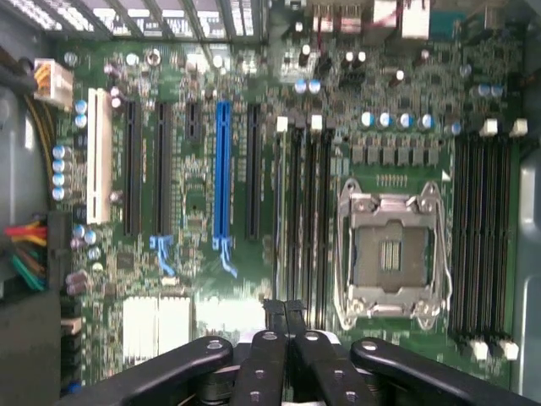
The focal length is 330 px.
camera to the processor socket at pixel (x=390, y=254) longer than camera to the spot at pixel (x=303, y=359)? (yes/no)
Yes.
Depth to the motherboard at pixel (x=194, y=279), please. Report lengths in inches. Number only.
9.1
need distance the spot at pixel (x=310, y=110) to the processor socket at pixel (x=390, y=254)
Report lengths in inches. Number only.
4.5
